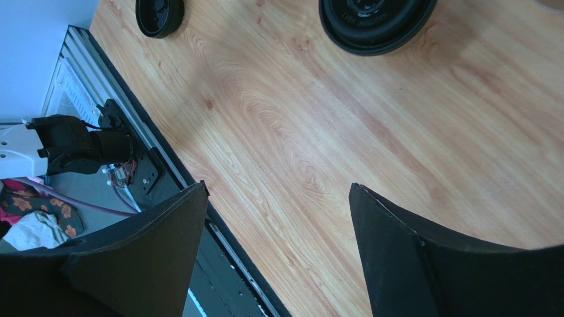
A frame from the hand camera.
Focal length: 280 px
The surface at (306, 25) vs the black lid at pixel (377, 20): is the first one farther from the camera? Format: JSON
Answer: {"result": true}
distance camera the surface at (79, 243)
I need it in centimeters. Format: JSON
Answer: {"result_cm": 7.3}
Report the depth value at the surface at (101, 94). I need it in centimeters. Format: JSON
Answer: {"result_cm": 57.7}
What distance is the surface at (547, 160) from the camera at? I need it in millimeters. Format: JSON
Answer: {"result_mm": 244}
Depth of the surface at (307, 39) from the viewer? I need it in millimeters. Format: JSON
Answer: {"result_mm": 342}
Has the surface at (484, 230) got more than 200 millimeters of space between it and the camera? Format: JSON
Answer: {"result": true}
